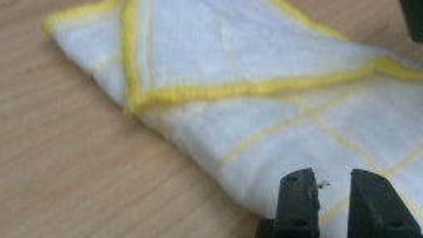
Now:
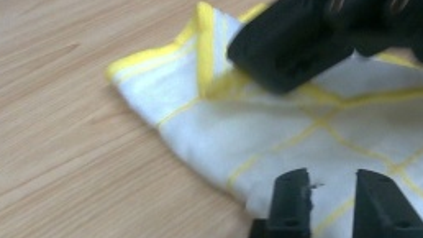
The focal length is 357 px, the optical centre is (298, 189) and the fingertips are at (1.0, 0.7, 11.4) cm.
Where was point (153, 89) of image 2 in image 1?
[90, 39]
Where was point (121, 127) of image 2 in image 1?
[58, 75]
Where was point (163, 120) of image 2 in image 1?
[98, 67]
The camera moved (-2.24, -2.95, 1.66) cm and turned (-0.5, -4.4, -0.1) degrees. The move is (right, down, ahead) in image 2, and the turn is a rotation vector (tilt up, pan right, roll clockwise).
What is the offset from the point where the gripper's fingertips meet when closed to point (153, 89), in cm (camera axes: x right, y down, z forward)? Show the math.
Same point in image 1: (90, 39)
Lens distortion: small
Without the rotation = (90, 39) rotated by (0.5, 4.4, 0.1) degrees = (125, 41)
Shift in y = 41 - 89 = -48 px
Pixels from centre = 41 - 189 = -148 px
Depth = (focal length * move down - pixels from centre * move ahead) / shift = (357 * (-2.95) - (-148) * 1.66) / (-48) = (-1053.15 - (-245.68)) / (-48) = -807.47 / (-48) = 16.8 cm
Right of the camera = (x - centre x) * depth / focal length = (153 - 298) * 16.8 / 357 = -6.8 cm
Down from the camera = (y - centre y) * depth / focal length = (89 - 189) * 16.8 / 357 = -4.7 cm
Offset = (right, down, depth) - fingertips = (-6.8, -4.7, 16.8) - (1.0, 0.7, 11.4) = (-7.8, -5.4, 5.4) cm
Is that point where the fingertips would close? no
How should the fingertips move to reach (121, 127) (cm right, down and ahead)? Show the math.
Same point in image 1: (58, 75)
Lens distortion: small
Without the rotation = (58, 75) rotated by (0.5, 4.4, 0.1) degrees = (96, 77)
Shift in y = 77 - 127 = -50 px
Pixels from centre = 77 - 189 = -112 px
Depth = (focal length * move down - pixels from centre * move ahead) / shift = (357 * (-2.95) - (-112) * 1.66) / (-50) = (-1053.15 - (-185.92)) / (-50) = -867.23 / (-50) = 17.3 cm
Right of the camera = (x - centre x) * depth / focal length = (121 - 298) * 17.3 / 357 = -8.6 cm
Down from the camera = (y - centre y) * depth / focal length = (127 - 189) * 17.3 / 357 = -3.0 cm
Offset = (right, down, depth) - fingertips = (-8.6, -3.0, 17.3) - (1.0, 0.7, 11.4) = (-9.6, -3.7, 5.9) cm
Is that point where the fingertips would close? no
